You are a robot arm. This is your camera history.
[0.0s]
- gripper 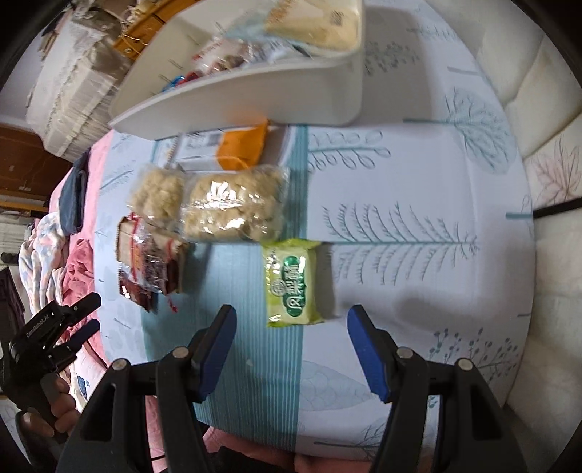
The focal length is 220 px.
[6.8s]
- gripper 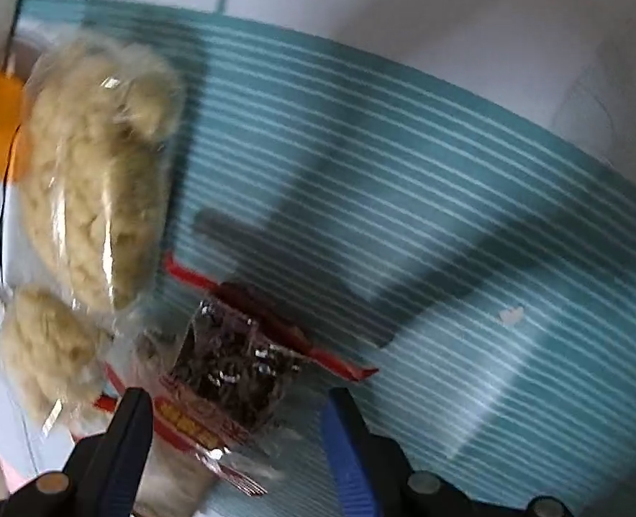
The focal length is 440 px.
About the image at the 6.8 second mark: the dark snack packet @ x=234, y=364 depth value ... 13.3 centimetres
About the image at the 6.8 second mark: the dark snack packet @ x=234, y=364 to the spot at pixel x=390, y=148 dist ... 7.9 centimetres
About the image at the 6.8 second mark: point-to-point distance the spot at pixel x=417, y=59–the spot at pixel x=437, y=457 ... 12.5 centimetres
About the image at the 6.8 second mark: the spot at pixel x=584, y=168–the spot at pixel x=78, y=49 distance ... 14.6 centimetres
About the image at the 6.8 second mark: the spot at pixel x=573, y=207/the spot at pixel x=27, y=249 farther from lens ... The spot at pixel x=27, y=249
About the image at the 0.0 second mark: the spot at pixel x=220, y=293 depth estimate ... 20.5 centimetres
